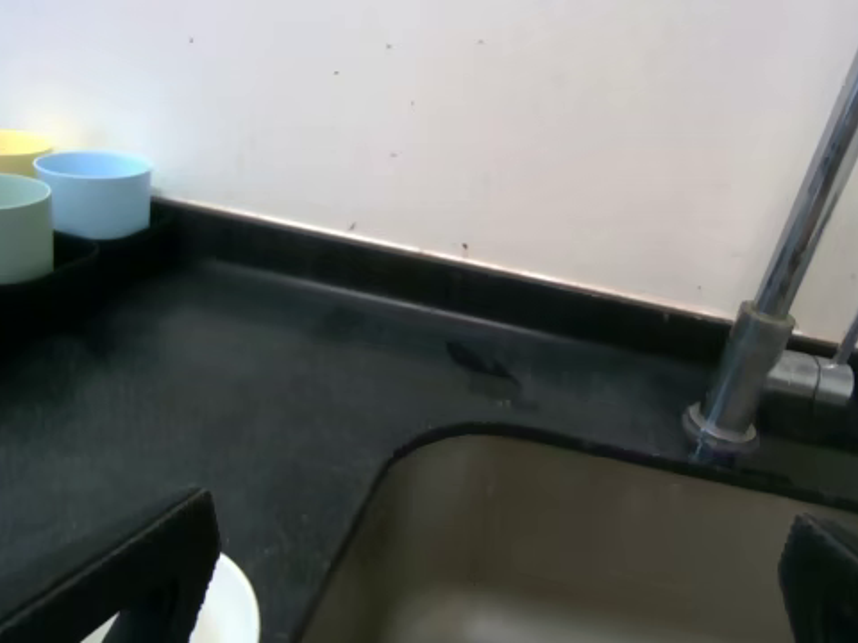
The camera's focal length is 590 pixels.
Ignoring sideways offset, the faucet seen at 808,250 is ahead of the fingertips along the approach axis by 26.7 cm.
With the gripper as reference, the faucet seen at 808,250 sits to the right.
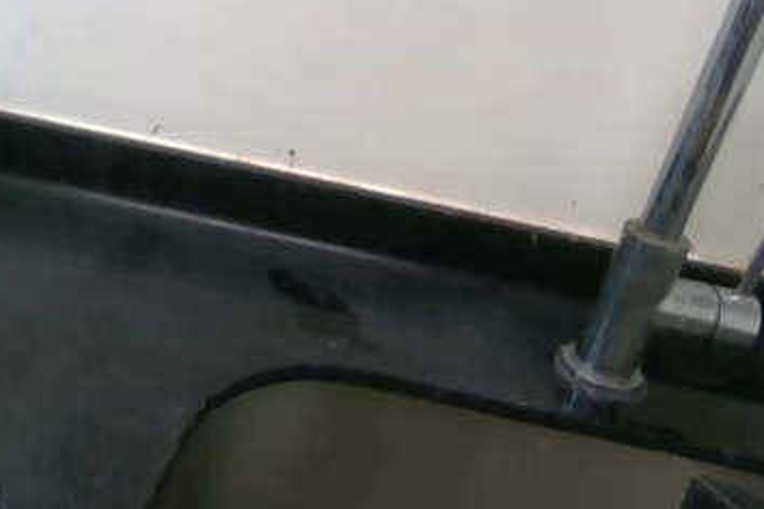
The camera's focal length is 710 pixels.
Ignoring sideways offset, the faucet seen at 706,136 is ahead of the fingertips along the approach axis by 26.5 cm.
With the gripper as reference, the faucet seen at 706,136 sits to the right.
